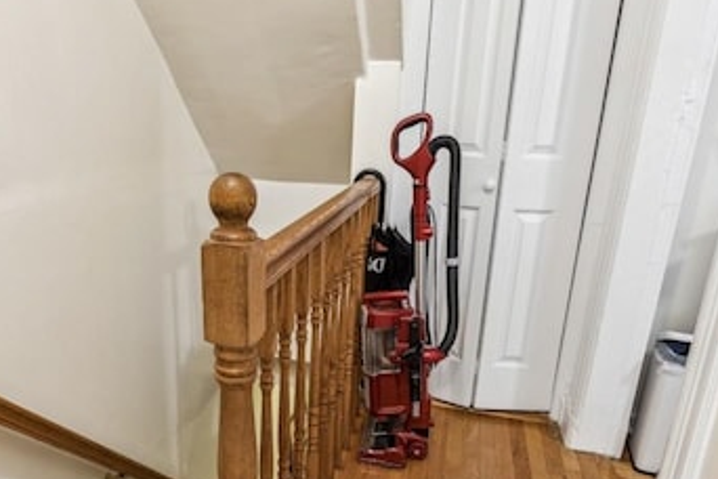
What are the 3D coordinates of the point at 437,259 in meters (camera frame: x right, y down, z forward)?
(0.30, 0.09, 2.54)

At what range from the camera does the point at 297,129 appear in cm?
277

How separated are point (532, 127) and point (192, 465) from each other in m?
2.20

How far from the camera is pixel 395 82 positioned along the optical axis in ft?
7.92

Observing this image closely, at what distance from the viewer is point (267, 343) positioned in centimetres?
116

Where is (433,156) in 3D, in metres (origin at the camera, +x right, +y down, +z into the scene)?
(0.23, -0.26, 2.19)

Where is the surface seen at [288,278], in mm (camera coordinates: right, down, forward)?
(-145, 81, 1244)

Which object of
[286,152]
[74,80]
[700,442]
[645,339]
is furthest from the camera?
[286,152]

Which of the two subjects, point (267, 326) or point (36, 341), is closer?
point (267, 326)

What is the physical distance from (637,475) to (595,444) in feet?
0.54

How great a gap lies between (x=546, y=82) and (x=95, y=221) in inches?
63.0

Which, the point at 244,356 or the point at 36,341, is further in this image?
the point at 36,341

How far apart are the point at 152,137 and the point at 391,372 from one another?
4.16 ft

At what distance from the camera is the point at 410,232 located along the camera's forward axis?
8.03 ft

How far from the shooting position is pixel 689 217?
94.2 inches

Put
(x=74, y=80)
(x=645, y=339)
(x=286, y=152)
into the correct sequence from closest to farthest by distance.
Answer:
(x=74, y=80) < (x=645, y=339) < (x=286, y=152)

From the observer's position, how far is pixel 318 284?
59.4 inches

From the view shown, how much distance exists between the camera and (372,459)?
210 centimetres

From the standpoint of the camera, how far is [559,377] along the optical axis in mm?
2505

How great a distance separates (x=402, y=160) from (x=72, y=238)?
1.10 m

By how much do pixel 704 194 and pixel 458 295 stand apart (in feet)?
2.88

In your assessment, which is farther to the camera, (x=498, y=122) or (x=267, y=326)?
(x=498, y=122)

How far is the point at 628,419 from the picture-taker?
2.30 metres
